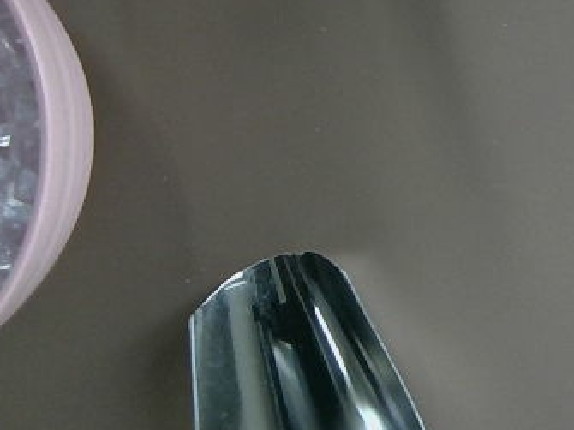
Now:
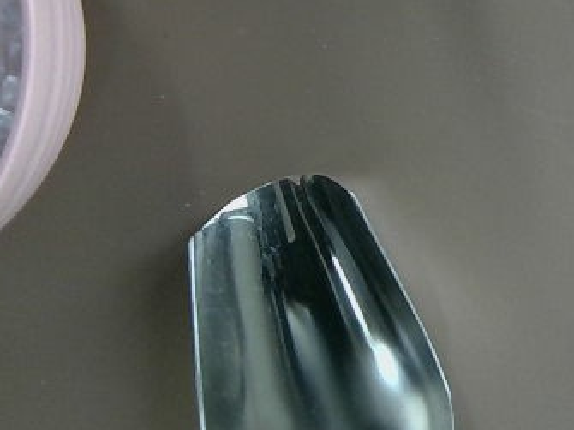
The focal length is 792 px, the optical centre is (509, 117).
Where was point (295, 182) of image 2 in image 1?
[288, 256]
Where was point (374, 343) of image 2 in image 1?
[363, 410]
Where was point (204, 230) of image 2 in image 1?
[204, 307]
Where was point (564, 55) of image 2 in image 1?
[542, 137]
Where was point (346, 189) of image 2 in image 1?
[338, 266]
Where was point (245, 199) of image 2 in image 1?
[242, 274]
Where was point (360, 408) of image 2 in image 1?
out of view
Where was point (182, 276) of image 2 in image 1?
[182, 349]
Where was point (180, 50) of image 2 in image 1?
[182, 135]
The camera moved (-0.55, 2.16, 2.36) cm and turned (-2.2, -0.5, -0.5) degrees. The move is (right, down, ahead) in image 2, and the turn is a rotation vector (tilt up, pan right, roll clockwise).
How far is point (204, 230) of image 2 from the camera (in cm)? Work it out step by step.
In image 1: (204, 307)
Lens distortion: small
Without the rotation = (204, 307) rotated by (2.2, 0.5, 0.5) degrees = (213, 272)
Disparity in y = 272 − 230 = 42 px
Pixels from centre = 272 − 117 = 155 px
Depth = (focal length × move down − pixels from centre × move ahead) ÷ disparity = (792 × 2.16 − 155 × 2.36) ÷ 42 = (1710.72 − 365.8) ÷ 42 = 1344.92 ÷ 42 = 32.0 cm
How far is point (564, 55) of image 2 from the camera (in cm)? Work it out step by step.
In image 1: (542, 137)
Lens distortion: small
Without the rotation = (542, 137) rotated by (2.2, 0.5, 0.5) degrees = (549, 107)
Disparity in y = 107 − 55 = 52 px
Pixels from centre = 107 − 117 = -10 px
Depth = (focal length × move down − pixels from centre × move ahead) ÷ disparity = (792 × 2.16 − (-10) × 2.36) ÷ 52 = (1710.72 − (-23.6)) ÷ 52 = 1734.32 ÷ 52 = 33.4 cm
